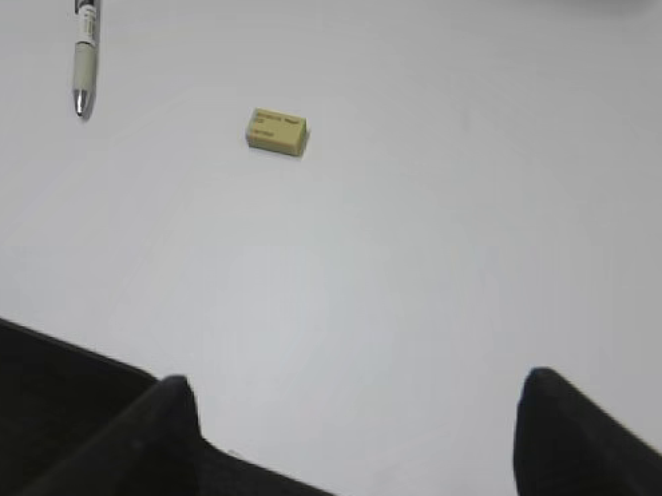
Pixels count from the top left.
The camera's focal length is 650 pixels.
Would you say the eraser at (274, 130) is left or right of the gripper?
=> left
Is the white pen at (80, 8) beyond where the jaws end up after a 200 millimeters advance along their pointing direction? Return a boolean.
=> True
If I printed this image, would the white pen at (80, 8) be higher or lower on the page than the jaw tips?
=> Higher
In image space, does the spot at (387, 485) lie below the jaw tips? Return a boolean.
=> True
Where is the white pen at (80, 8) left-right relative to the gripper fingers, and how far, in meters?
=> 0.174 left
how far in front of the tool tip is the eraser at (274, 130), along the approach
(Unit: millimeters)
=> 289
